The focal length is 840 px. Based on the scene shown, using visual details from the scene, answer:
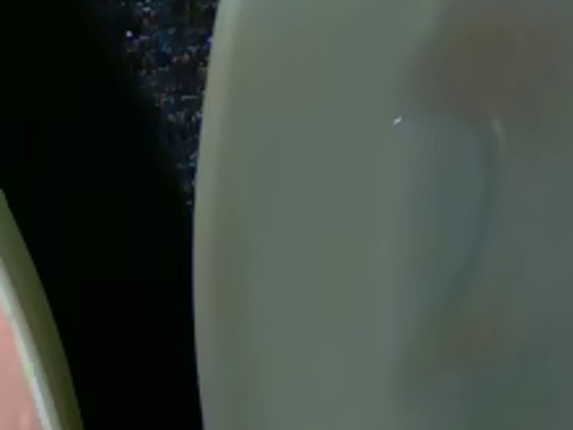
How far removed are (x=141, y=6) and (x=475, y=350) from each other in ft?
0.161

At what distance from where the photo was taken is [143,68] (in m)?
0.087

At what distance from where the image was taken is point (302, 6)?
86mm

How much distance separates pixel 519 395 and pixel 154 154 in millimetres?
45

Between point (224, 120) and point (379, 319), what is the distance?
26 mm

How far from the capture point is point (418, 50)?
8.8cm

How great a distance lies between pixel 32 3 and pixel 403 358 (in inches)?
2.14

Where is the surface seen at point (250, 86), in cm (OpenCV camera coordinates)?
(-0.4, -1.3, 8.8)

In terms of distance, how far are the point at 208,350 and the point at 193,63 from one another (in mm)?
31

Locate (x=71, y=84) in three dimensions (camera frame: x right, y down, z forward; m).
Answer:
(-0.023, -0.014, 0.089)

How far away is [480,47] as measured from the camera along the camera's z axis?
8.8 cm

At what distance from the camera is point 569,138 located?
0.293 ft

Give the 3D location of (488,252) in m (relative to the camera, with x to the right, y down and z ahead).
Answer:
(0.019, 0.004, 0.091)

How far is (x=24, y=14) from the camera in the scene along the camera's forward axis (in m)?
0.088

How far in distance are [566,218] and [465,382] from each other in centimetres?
1.9

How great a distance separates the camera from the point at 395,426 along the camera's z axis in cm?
9.5

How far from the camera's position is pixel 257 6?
8.6 centimetres

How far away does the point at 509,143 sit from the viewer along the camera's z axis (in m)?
0.090
